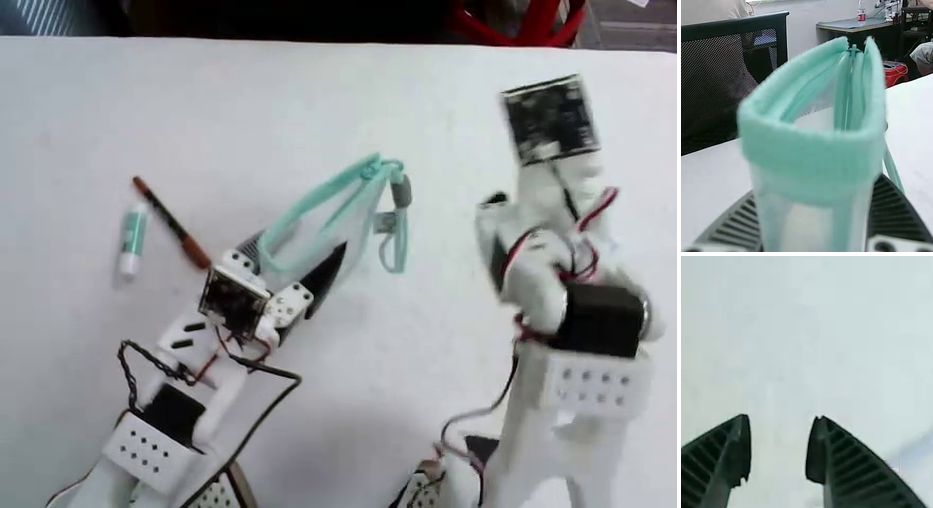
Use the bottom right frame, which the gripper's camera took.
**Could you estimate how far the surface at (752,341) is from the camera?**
0.348 meters

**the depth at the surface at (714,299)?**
0.350 meters

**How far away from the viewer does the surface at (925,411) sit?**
0.398 meters

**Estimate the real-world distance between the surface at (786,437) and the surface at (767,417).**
0.021 meters

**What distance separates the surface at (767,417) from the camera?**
0.336 meters

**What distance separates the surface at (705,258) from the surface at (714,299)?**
0.039 meters

